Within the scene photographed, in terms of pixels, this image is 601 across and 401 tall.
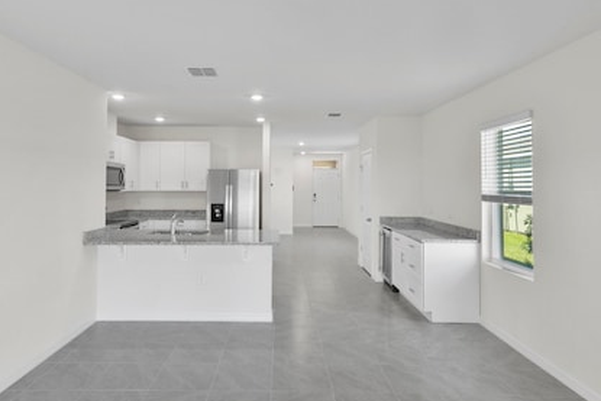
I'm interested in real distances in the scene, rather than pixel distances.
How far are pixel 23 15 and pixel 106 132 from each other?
204 centimetres

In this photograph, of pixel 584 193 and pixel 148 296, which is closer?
pixel 584 193

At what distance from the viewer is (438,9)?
233 cm

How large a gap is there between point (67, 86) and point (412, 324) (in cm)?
421

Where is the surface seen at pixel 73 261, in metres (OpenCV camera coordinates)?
(-2.20, 0.58, 3.72)

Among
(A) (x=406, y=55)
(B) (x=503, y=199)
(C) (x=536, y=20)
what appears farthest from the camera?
(B) (x=503, y=199)

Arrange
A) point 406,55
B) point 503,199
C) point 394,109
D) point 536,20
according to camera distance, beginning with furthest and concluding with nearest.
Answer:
point 394,109 → point 503,199 → point 406,55 → point 536,20

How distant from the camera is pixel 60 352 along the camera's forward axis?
3.44m

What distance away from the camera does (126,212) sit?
655 centimetres

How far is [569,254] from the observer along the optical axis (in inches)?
121

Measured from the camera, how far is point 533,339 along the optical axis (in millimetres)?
3559

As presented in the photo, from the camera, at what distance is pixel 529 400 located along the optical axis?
9.59ft

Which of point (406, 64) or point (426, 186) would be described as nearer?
point (406, 64)

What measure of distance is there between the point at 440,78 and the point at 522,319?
7.63 feet

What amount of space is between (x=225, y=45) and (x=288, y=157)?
8.56m

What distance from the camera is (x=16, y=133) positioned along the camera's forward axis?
9.16 feet

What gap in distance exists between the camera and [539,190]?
132 inches

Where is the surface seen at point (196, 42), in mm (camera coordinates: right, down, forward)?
(-776, -1174, 2804)

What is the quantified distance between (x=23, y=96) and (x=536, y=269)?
4.37 metres

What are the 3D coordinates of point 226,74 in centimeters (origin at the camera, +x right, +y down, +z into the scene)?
(-70, -120, 361)

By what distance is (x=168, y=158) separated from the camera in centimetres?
644

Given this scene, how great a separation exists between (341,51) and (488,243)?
266 centimetres
